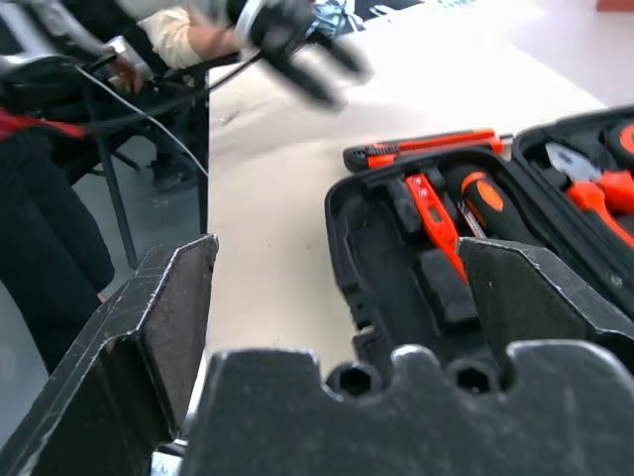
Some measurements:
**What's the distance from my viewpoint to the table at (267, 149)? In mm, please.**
426 millimeters from the camera.

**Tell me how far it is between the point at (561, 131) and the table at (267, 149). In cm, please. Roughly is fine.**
Roughly 27 centimeters in a straight line.

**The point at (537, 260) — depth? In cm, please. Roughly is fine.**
Roughly 7 centimeters.

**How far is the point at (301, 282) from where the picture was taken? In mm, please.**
The camera is 288 millimeters from the point at (301, 282).

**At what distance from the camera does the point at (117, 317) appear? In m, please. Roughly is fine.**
0.06 meters.

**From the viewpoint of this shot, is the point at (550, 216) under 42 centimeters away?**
Yes.

